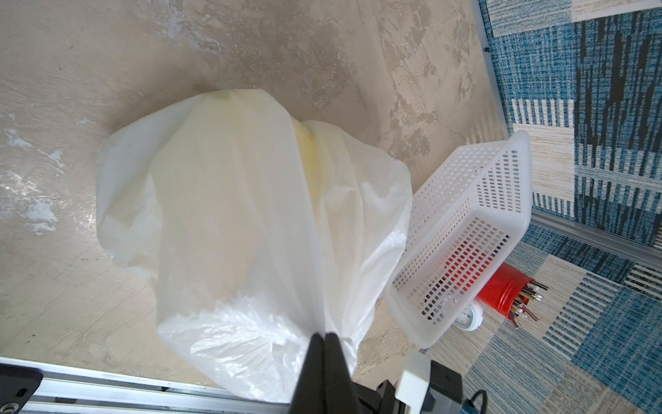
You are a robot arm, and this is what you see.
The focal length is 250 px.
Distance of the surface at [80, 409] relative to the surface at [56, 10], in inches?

~16.0in

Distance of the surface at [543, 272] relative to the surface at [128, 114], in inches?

~38.2in

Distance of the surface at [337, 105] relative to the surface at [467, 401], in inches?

~12.9in

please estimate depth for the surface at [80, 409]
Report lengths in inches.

It's roughly 12.0in from the lens.

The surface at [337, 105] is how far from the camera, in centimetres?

It's about 34.3cm away.

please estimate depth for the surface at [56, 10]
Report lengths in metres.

0.195m, roughly.

